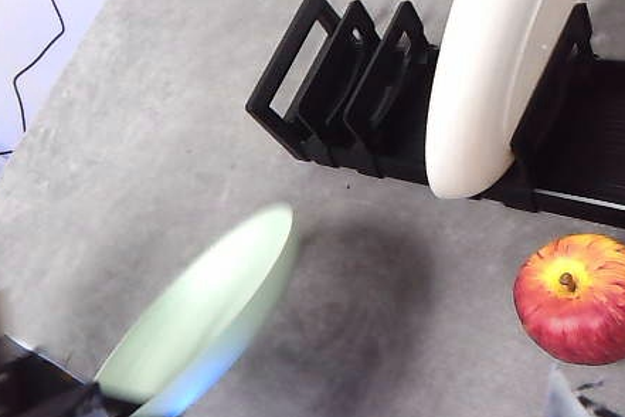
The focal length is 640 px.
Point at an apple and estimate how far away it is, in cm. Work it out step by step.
Position in the image: (584, 297)
Edges: (584, 234), (584, 363)
Size in the image = 363 - 234 = 129 px
Real size: about 7.1 cm
Distance = focal length * real size / size in the image = 640 * 7.1 / 129 = 35.2 cm
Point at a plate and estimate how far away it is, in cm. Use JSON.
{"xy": [201, 312], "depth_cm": 46.0}
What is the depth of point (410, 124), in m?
0.520
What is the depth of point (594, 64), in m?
0.441
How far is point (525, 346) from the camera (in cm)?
41.0
